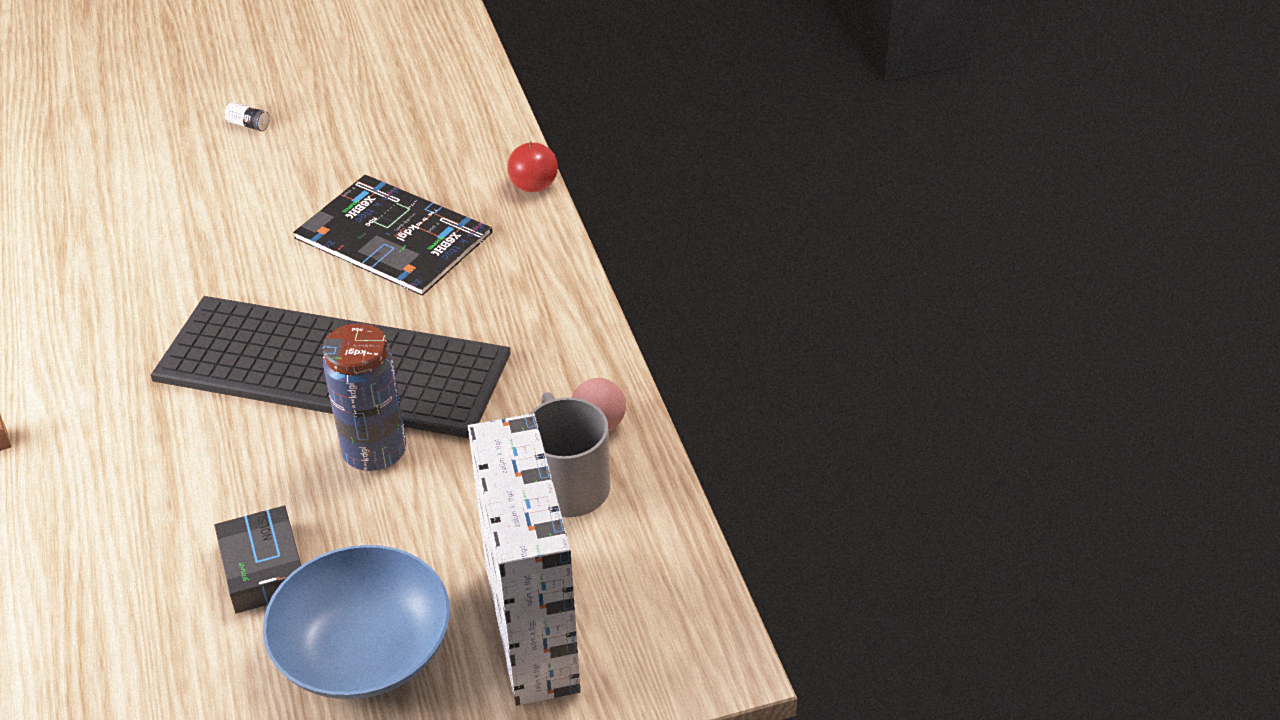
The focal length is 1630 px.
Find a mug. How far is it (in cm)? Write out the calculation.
Position in the image: (571, 437)
Opposite edges: (563, 398), (596, 508)
Span in the image = √((596 − 563)² + (508 − 398)²) = 115 px
True span ≈ 11.2 cm
Depth = focal length × true span / span in the image = 1630 × 11.2 / 115 = 158.7 cm
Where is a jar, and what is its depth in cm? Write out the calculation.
Position in the image: (364, 396)
Opposite edges: (331, 402), (397, 391)
Span in the image = √((397 − 331)² + (402 − 391)²) = 67 px
True span ≈ 6.4 cm
Depth = focal length × true span / span in the image = 1630 × 6.4 / 67 = 155.7 cm
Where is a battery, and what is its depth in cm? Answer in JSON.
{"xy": [247, 116], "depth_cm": 204.8}
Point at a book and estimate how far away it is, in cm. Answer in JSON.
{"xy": [393, 234], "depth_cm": 189.4}
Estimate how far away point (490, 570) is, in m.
1.466
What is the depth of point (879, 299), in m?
2.808
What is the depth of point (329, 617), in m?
1.503
